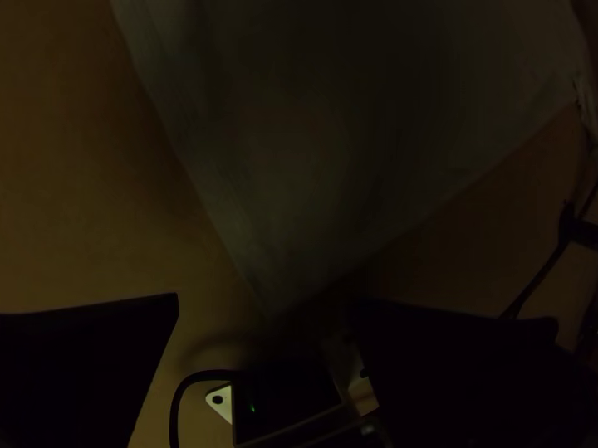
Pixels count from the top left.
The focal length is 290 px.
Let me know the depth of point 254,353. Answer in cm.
Approx. 16.4 centimetres
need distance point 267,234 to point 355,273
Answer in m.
Approx. 0.057 metres
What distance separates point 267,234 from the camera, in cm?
Approx. 14.9 centimetres
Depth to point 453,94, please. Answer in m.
Approx. 0.157 metres
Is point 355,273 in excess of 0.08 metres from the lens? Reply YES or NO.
YES
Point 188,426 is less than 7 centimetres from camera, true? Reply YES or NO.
NO
